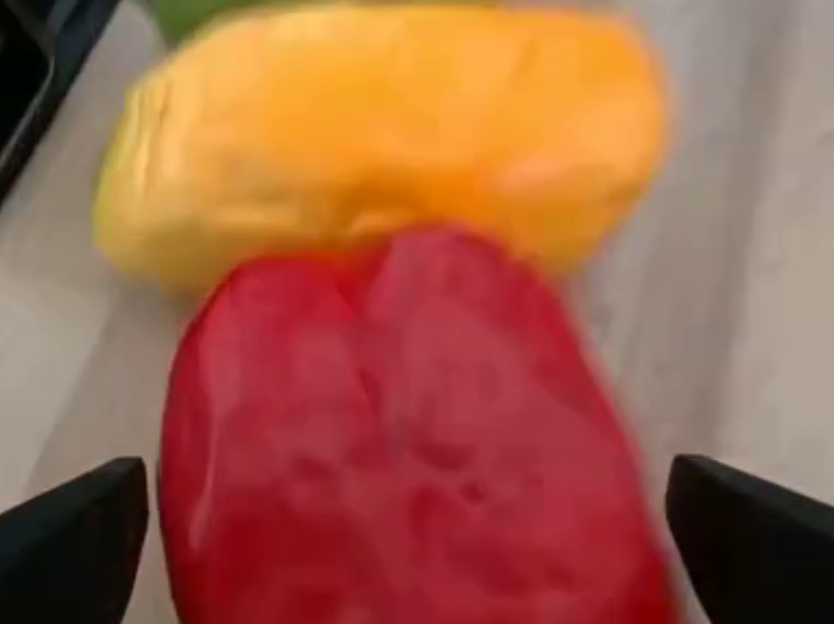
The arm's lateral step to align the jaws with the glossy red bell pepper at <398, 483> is 0.3 cm left.
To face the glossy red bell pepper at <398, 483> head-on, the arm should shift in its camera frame up.
